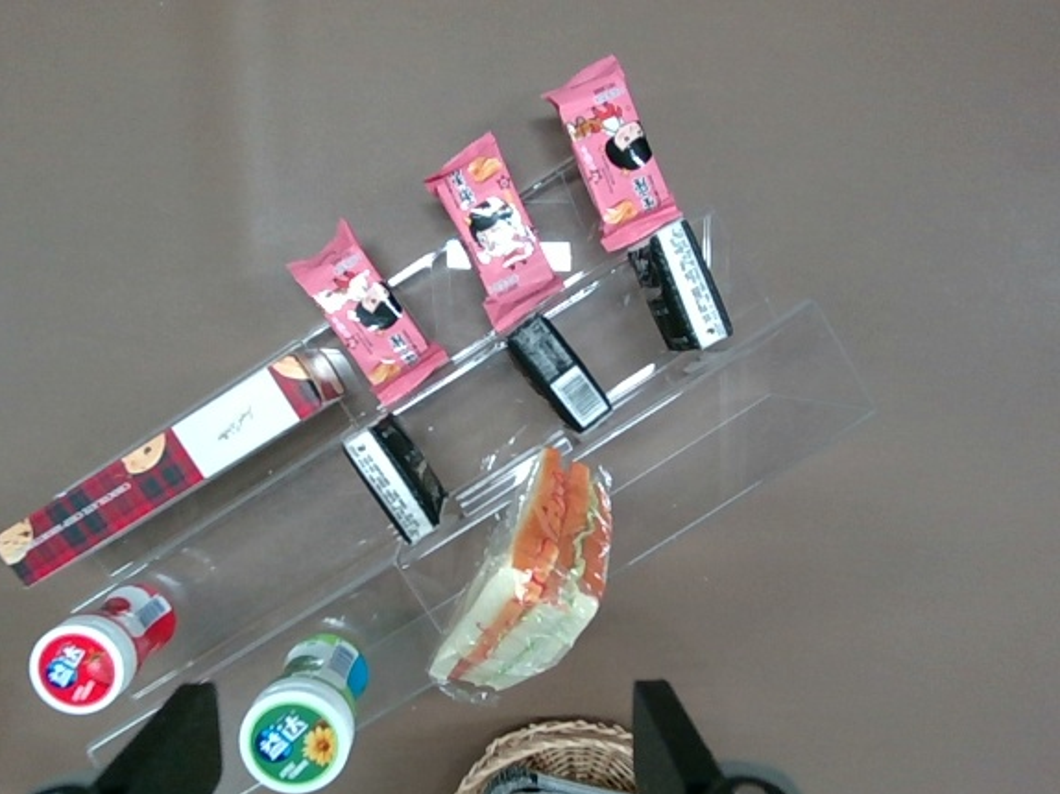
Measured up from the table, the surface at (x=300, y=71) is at 0.0 cm.
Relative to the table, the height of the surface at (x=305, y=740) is 23.0 cm.
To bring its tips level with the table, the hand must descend 41.9 cm.
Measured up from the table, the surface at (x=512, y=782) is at 6.2 cm.
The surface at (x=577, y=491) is 18.0 cm above the table.
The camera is 56.7 cm above the table.
